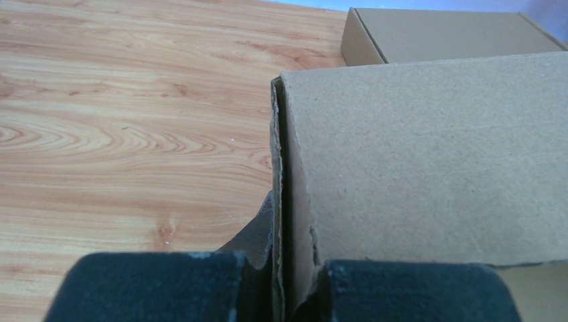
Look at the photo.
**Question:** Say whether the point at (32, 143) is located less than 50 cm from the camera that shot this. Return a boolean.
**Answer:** True

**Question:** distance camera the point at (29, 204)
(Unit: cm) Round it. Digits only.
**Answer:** 24

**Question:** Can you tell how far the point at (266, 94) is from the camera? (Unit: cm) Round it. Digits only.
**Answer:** 35

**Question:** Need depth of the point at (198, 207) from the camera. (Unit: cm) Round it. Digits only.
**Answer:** 25

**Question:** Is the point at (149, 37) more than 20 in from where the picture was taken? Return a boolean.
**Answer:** False

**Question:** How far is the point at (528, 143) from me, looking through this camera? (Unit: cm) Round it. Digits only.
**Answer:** 10

